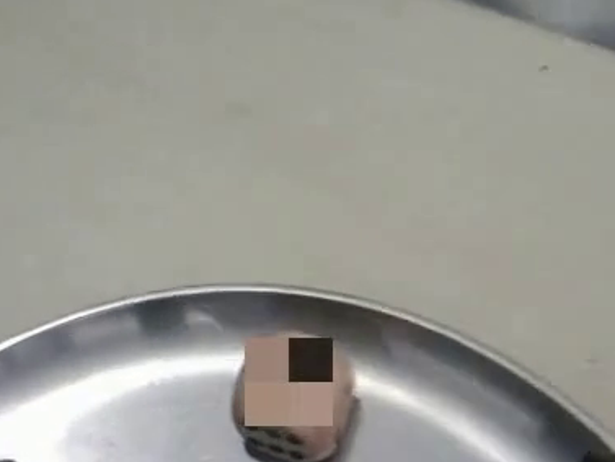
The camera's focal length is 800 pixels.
Guess how far the die is from the lens. Use a full sentence.
Answer: The estimated depth of the die from the camera is 22.4 centimetres.
What does the die measure across? Use a full sentence.
Answer: Measured across, the die comes to 3.4 centimetres.
